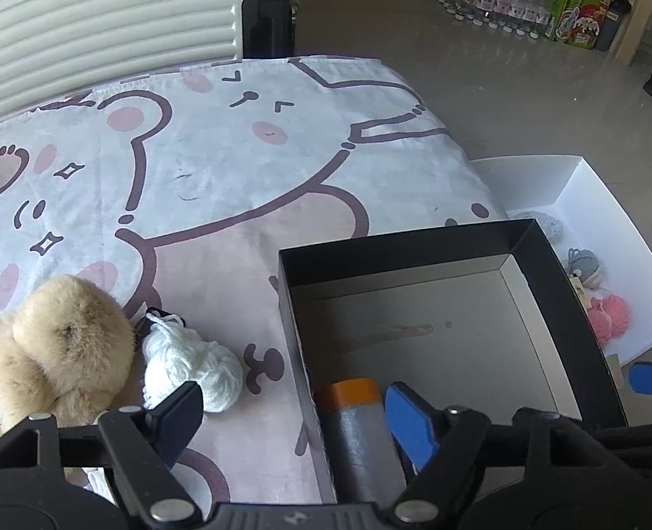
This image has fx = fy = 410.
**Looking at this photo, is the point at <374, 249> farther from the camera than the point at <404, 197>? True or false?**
False.

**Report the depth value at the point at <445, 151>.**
43.5 centimetres.

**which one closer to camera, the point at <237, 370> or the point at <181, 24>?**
The point at <237, 370>.

